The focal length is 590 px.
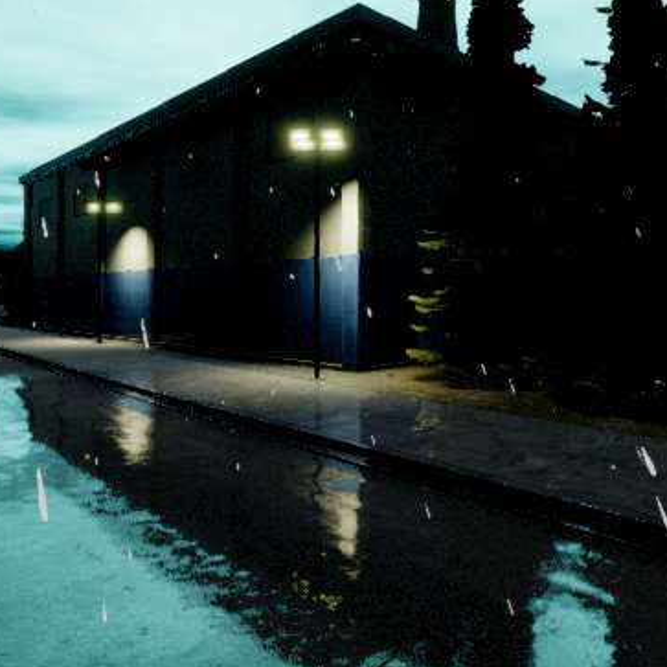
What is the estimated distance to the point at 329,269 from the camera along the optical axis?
27.8 m

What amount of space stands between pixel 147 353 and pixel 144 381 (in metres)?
10.8

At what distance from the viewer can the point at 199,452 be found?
13635 mm

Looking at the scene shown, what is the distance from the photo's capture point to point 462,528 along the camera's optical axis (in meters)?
9.14

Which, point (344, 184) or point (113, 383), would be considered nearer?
point (113, 383)

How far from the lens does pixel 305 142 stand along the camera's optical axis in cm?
2390

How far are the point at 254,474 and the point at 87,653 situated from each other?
5.81 m

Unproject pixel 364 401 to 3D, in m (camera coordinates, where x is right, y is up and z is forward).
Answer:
(1.00, -2.04, 18.32)

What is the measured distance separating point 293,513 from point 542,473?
183 inches

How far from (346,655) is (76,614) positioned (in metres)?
3.11

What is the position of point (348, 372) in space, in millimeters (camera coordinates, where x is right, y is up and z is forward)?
(708, -1640, 26425)

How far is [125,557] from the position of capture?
836cm

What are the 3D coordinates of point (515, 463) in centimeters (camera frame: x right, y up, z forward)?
(356, -250, 1152)

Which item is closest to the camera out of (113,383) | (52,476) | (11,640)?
(11,640)

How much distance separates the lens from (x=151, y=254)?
40761 millimetres

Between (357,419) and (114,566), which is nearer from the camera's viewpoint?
(114,566)

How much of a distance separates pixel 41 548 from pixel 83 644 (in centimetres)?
280

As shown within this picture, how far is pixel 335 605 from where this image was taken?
7.01 meters

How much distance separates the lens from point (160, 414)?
708 inches

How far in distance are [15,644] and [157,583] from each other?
1618mm

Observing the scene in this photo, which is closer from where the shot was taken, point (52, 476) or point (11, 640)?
point (11, 640)

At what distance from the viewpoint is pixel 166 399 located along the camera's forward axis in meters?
19.7

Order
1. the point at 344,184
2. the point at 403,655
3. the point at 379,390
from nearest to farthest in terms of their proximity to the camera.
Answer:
the point at 403,655 < the point at 379,390 < the point at 344,184
